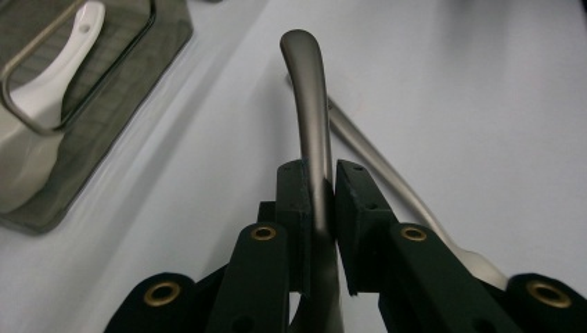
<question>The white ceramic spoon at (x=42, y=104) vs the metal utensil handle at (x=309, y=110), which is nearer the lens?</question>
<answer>The metal utensil handle.</answer>
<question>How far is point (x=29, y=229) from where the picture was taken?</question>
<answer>13 cm.</answer>
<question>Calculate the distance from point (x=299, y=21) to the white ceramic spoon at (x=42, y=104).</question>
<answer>16 cm.</answer>
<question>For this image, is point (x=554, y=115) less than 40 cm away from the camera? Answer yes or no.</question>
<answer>Yes.</answer>
